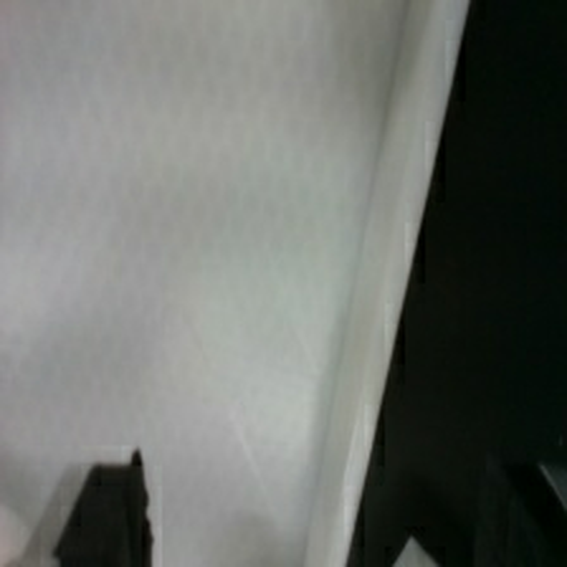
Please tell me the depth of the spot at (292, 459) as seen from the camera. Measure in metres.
Looks like 0.163 m.
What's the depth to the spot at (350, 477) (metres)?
About 0.162 m.
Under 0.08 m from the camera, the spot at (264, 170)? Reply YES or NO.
NO
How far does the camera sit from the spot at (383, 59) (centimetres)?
Close to 12.9 cm.
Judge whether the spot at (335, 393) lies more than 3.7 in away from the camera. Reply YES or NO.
YES
